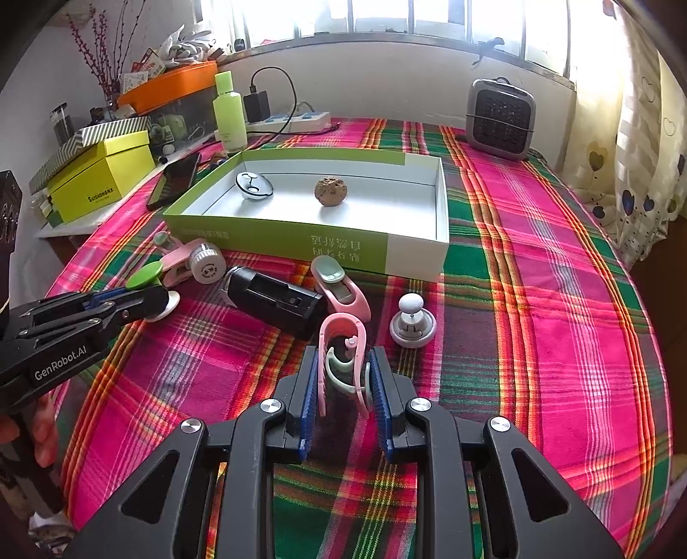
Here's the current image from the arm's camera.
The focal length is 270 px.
Between the pink loop-shaped clip at column 344, row 357 and the grey heater at column 500, row 118, which is nearer the lens? Reply in plain English.
Answer: The pink loop-shaped clip is nearer.
Seen from the camera, which is farther off, the walnut at column 329, row 191 or the shallow green box at column 275, row 239? Reply in plain English.
Answer: The walnut is deeper.
What's the actual width across the walnut at column 329, row 191 in centimeters? Reply in plain English.
Answer: Best guess: 3.0 centimetres.
Tell me the distance between the walnut at column 329, row 191 and the grey heater at column 500, row 118. Use centimeters. Reply in plain English.
Answer: Looks like 33.0 centimetres.
I want to know how far the shallow green box at column 275, row 239 is from the pink loop-shaped clip at column 344, row 357. Use centimeters. Reply in plain English.
Answer: Just about 10.5 centimetres.
